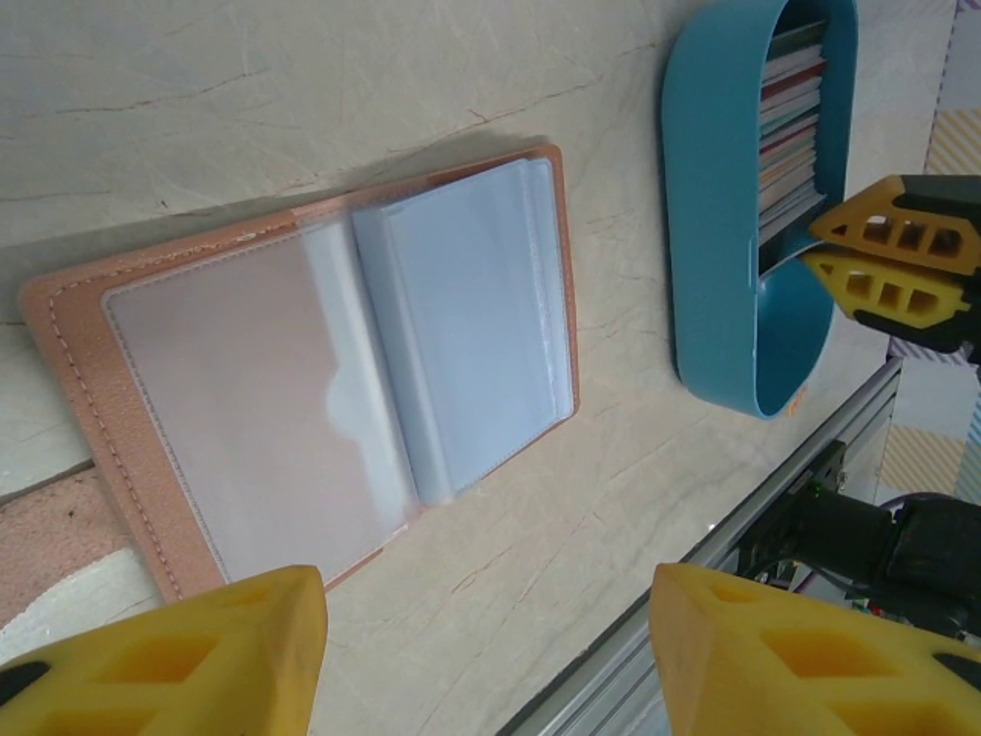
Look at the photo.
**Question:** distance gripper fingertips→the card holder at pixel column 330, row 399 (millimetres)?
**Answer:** 86 mm

